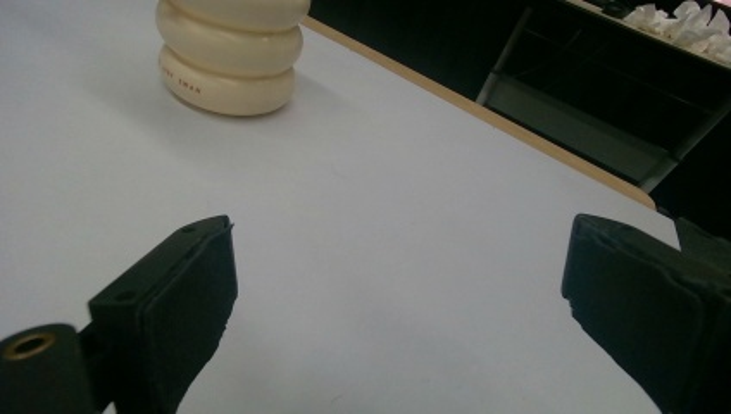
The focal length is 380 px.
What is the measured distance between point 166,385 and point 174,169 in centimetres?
19.2

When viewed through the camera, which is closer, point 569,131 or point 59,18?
point 59,18

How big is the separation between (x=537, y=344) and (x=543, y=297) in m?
0.04

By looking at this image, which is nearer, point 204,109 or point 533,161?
point 204,109

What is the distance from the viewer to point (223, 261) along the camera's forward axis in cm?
8.5

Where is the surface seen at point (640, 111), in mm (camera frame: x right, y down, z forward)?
(1091, -378, 1471)

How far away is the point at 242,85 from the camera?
26.8 centimetres

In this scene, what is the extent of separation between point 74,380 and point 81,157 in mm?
212

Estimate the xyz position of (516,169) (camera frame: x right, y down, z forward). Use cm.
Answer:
(14.7, -3.6, 36.2)

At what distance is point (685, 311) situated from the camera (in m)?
0.06

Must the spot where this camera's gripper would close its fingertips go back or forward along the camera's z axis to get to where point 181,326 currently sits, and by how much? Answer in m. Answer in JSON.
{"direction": "back", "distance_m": 0.046}

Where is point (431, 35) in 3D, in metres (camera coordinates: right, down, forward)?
(0.298, -0.760, 1.658)

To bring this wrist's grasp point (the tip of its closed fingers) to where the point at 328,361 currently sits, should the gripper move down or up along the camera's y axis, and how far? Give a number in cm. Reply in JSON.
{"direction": "down", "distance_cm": 6.2}

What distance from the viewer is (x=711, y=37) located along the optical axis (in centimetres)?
99.3

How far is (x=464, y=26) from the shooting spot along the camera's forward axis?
158.6 cm

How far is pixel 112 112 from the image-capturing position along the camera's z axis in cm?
24.9

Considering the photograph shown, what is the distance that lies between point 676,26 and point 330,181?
1.26m

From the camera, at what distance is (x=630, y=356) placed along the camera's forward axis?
7.5 centimetres

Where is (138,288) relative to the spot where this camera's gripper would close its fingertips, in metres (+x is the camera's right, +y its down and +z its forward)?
(-0.045, 0.007, -0.052)

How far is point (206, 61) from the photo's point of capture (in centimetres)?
25.2

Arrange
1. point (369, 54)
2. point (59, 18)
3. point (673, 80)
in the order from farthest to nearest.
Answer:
point (673, 80) → point (369, 54) → point (59, 18)

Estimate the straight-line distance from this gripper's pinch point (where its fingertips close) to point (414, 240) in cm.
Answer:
13.4

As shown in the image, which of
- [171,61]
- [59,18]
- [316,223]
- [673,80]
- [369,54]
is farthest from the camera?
[673,80]

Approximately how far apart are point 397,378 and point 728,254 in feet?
8.07

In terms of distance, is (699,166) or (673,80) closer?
(673,80)

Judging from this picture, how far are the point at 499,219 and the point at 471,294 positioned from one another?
8.8 centimetres

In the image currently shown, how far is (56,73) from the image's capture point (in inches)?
10.32
